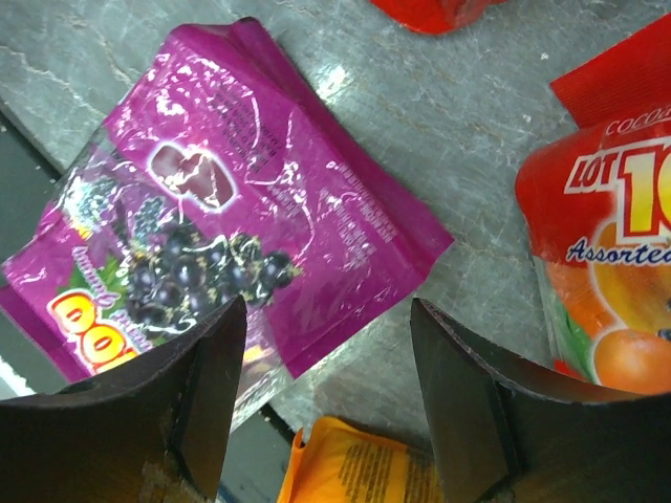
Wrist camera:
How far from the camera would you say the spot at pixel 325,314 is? roughly 0.157 m
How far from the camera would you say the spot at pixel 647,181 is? roughly 0.117 m
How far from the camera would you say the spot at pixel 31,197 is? roughly 0.232 m
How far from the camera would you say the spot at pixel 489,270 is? roughly 0.199 m
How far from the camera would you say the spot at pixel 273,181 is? roughly 0.155 m
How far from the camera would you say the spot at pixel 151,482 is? roughly 0.072 m
